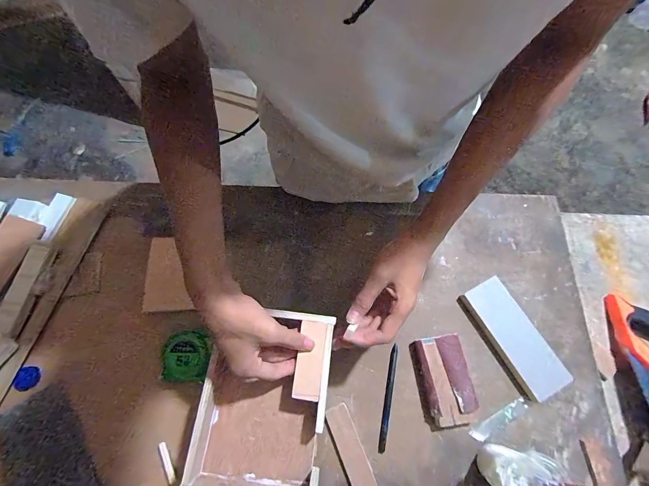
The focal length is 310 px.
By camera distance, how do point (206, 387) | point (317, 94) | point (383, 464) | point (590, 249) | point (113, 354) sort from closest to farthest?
point (317, 94) < point (206, 387) < point (383, 464) < point (113, 354) < point (590, 249)

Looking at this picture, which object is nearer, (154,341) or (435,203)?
(435,203)

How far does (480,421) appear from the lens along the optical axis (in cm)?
42.5

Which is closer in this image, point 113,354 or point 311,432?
point 311,432

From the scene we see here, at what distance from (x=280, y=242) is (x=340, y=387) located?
244mm

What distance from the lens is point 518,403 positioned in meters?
0.43

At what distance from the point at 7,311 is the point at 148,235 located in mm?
217

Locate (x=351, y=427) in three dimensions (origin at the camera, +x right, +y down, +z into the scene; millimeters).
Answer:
(36, 254, 419)

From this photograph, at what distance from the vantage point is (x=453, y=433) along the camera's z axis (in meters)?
0.42

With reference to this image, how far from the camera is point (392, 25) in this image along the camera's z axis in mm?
206

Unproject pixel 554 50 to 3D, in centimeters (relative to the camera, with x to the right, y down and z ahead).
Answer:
(22.8, -19.1, 30.2)

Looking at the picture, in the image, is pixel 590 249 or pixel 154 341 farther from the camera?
pixel 590 249

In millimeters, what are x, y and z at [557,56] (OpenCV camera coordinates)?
(230, -184, 302)

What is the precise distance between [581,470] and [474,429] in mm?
137

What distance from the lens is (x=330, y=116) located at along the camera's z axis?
28.1cm

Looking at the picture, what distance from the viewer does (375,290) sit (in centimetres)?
34.6

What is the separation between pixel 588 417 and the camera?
422 mm

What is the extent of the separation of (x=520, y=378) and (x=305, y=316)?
1.071 ft

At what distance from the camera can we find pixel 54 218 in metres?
0.52

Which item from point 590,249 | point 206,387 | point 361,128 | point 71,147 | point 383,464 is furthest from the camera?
point 71,147

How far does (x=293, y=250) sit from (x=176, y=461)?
33.0 centimetres

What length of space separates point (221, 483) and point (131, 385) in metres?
0.19

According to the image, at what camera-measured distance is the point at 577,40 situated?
0.955ft
